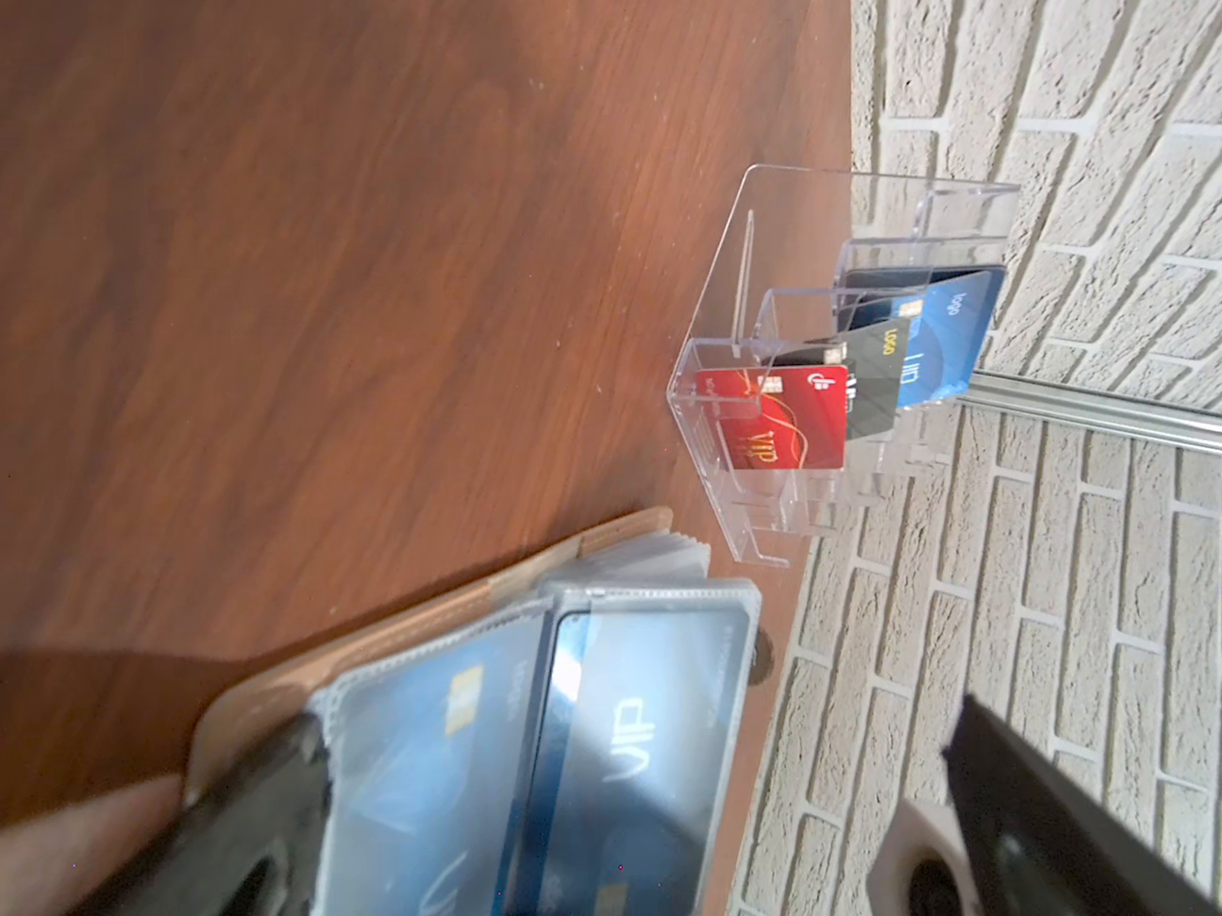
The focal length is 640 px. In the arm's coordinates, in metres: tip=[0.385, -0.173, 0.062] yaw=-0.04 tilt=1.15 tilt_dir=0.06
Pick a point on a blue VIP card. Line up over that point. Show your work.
Blue VIP card: pixel (426, 720)
Where the gripper would land: (405, 631)
Error right in the image ≈ -0.001 m
Error up in the image ≈ -0.017 m
Image right, in the arm's axes = (cos(yaw), sin(yaw)) = (cos(-0.04), sin(-0.04)) = (0.999, -0.040)
Image up, in the arm's axes = (-sin(yaw), cos(yaw)) = (0.040, 0.999)
Move = error right * image right + error up * image up = -0.001 * (0.999, -0.040) + (-0.017) * (0.040, 0.999) = (-0.002, -0.017) m
Goal = tip + move = (0.385, -0.173) + (-0.002, -0.017) = (0.383, -0.190) m
Length of the move = sqrt((-0.002)^2 + (-0.017)^2) = 0.017 m
Already lined up (within 0.02 m)? 0.017 < 0.02, so yes
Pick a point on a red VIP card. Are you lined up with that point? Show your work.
Red VIP card: pixel (792, 437)
Where the gripper would land: (405, 631)
Error right in the image ≈ 0.176 m
Error up in the image ≈ -0.040 m (as if seen from straight overhead; perspective puts the point's pixel above the landing spot)
Image right, in the arm's axes = (cos(yaw), sin(yaw)) = (cos(-0.04), sin(-0.04)) = (0.999, -0.040)
Image up, in the arm's axes = (-sin(yaw), cos(yaw)) = (0.040, 0.999)
Move = error right * image right + error up * image up = 0.176 * (0.999, -0.040) + (-0.040) * (0.040, 0.999) = (0.174, -0.047) m
Goal = tip + move = (0.385, -0.173) + (0.174, -0.047) = (0.559, -0.220) m
Length of the move = sqrt(0.174^2 + (-0.047)^2) = 0.180 m
Lined up (within 0.02 m)? 0.180 >= 0.02, so no
